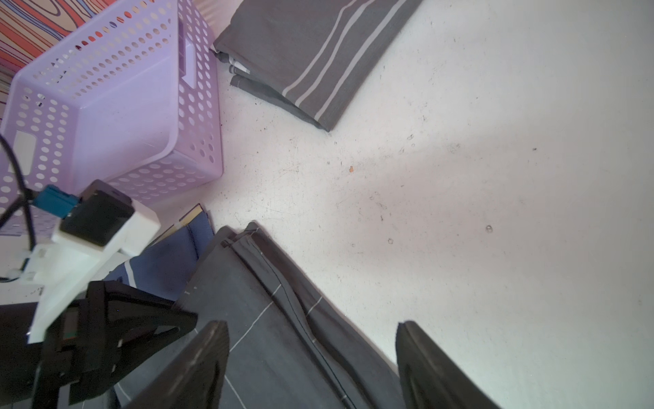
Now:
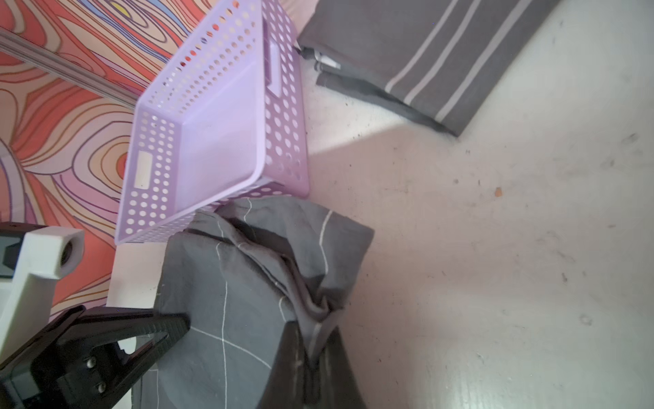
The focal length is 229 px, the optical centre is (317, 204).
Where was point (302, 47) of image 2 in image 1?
[218, 51]
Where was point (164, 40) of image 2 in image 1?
[56, 13]
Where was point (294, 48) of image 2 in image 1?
[211, 50]
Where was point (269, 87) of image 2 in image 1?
[183, 78]
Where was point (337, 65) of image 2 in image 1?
[247, 71]
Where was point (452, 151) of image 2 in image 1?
[326, 142]
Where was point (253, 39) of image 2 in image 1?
[169, 34]
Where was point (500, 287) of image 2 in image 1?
[350, 230]
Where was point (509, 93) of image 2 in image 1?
[359, 106]
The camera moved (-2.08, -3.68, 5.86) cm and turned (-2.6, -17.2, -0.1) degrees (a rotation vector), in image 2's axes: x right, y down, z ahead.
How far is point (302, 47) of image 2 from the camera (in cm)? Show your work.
Same point in image 1: (218, 51)
Lens distortion: small, but non-square pixels can throw off triangulation
Depth ≈ 27.7 cm
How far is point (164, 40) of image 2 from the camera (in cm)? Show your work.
Same point in image 1: (56, 13)
Lens distortion: small, but non-square pixels can throw off triangulation
Depth ≈ 52.9 cm
